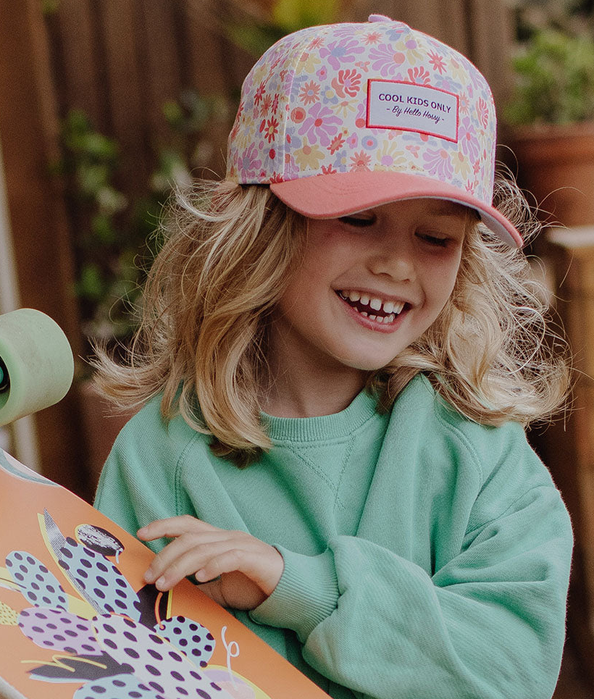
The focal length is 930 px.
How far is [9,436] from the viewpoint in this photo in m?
2.78

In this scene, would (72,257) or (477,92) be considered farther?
(72,257)

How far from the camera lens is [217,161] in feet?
9.67

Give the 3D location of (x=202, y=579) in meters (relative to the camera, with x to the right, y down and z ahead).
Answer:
(-0.09, 0.21, 0.84)

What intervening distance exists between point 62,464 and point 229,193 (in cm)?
216

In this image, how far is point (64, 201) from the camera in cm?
297

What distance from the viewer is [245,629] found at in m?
0.89

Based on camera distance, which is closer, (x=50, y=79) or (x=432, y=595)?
(x=432, y=595)

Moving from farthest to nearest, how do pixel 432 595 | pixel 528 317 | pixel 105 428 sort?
1. pixel 105 428
2. pixel 528 317
3. pixel 432 595

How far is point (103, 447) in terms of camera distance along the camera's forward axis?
9.18 ft

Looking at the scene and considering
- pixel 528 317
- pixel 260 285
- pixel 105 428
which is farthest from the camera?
pixel 105 428

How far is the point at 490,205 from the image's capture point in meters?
0.94

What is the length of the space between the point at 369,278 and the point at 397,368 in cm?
14

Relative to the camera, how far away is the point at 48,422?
293 centimetres

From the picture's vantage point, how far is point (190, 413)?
1.04 m

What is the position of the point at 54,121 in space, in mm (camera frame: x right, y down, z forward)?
(-757, -713, 2898)

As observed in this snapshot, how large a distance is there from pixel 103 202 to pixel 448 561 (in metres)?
2.13

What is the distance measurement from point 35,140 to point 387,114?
2.16m

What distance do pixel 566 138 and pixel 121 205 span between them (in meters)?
1.39

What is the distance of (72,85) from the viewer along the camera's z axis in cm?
298

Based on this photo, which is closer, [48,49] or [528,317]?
[528,317]

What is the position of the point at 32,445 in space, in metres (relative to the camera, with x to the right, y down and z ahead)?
(-0.82, 0.30, 2.88)

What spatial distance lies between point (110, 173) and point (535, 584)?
2.39 m
